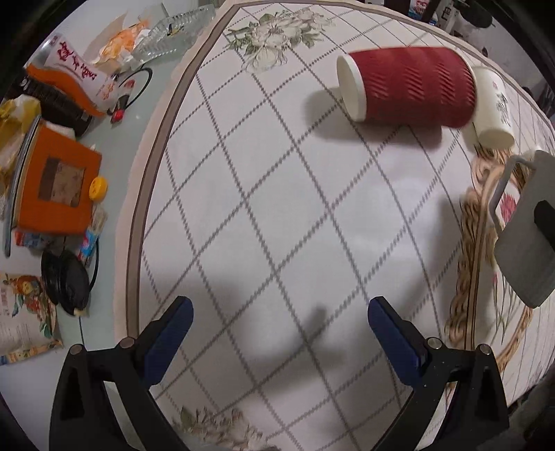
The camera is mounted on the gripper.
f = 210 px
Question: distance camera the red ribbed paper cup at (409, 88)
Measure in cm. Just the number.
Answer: 10

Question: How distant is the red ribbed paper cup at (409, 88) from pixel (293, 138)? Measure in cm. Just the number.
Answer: 11

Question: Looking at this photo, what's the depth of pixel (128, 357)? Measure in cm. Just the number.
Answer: 5

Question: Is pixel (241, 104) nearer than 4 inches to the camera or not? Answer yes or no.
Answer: no

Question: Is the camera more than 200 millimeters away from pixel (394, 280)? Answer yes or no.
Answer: no

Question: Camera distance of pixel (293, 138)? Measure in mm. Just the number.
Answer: 168

